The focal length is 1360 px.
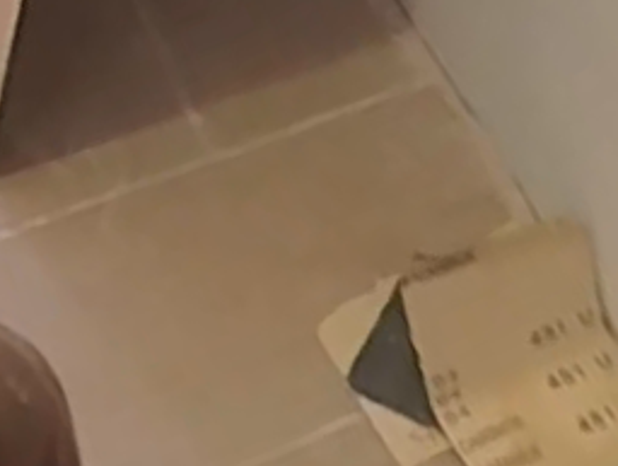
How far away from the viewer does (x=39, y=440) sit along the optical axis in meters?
0.42

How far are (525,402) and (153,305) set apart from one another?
221 millimetres

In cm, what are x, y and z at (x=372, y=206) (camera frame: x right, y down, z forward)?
(3.9, -1.6, 83.6)

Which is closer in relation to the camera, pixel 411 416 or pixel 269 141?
pixel 411 416

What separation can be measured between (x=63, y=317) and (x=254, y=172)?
0.487ft

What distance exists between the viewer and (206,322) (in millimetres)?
794

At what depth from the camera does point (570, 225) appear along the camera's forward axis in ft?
2.50

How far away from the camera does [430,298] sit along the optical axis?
746mm

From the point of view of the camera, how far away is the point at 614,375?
771 millimetres

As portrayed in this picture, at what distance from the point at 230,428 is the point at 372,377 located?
8.4 centimetres

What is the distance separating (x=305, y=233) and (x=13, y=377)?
0.43m

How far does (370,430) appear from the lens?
0.75 m

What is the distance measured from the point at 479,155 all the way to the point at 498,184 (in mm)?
24

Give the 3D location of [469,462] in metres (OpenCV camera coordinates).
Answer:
(0.085, 0.121, 0.731)

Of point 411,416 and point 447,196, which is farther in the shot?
point 447,196

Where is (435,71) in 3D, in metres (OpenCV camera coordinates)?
(0.084, -0.106, 0.886)

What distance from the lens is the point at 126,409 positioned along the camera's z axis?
76.8 cm

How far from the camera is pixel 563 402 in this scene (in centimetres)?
76.3

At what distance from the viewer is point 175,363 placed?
0.78 m

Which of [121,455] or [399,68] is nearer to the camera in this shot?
[121,455]
